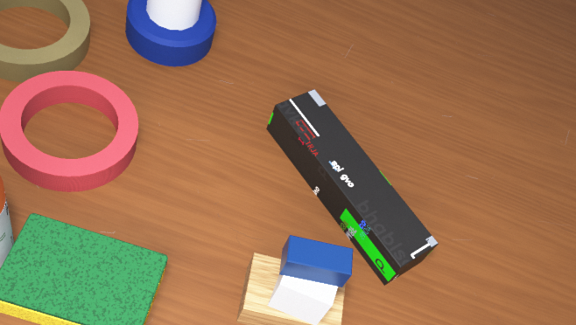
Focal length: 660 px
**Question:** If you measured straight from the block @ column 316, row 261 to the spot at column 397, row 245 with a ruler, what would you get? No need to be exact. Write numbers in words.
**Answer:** Five inches

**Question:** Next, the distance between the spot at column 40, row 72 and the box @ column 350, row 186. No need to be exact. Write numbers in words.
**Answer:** Eleven inches

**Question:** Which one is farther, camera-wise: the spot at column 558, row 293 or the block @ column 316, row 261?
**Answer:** The spot at column 558, row 293

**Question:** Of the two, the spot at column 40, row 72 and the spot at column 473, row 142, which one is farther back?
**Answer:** The spot at column 473, row 142

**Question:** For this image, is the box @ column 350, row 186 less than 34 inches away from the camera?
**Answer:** Yes

